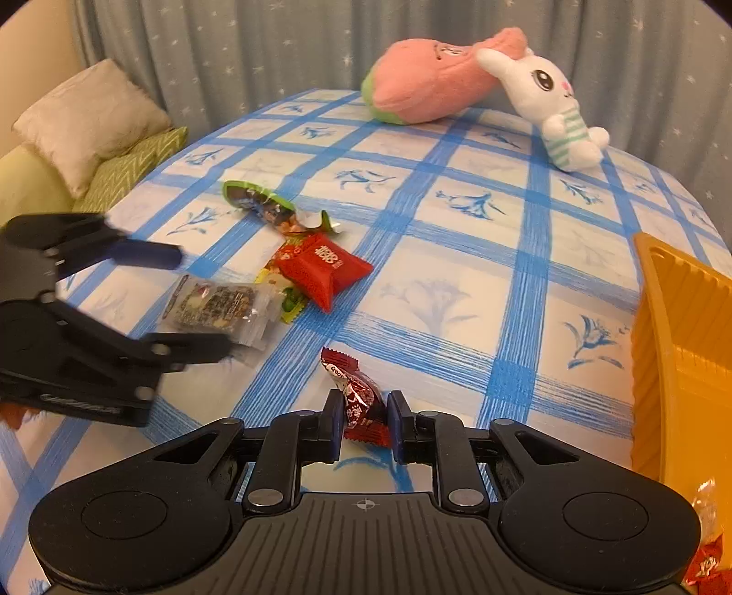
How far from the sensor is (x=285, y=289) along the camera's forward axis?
0.21 metres

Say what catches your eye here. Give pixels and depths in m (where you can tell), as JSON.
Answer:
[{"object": "small dark red candy", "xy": [359, 398], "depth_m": 0.136}, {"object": "orange bin", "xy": [677, 348]}, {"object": "worktop", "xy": [458, 256], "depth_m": 0.245}]

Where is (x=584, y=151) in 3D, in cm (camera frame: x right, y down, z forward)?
(25.0, -18.8, 29.7)

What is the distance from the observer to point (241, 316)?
7.23 inches

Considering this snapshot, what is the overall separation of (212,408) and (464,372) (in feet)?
0.47

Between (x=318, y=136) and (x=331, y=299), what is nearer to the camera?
(x=331, y=299)

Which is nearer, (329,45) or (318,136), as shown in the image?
(318,136)

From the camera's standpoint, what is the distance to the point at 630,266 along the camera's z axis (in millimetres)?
236

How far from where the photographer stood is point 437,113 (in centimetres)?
39.2

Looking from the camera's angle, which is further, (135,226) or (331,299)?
(135,226)

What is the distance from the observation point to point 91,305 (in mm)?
227

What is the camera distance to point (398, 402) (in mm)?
120

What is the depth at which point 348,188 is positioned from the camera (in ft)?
1.01

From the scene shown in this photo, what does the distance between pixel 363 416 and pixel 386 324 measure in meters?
0.09

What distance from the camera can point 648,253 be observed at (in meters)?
0.16

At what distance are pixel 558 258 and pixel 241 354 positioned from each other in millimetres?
245

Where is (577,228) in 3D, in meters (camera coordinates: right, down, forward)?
(0.198, -0.083, 0.269)

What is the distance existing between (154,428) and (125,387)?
6.3 cm
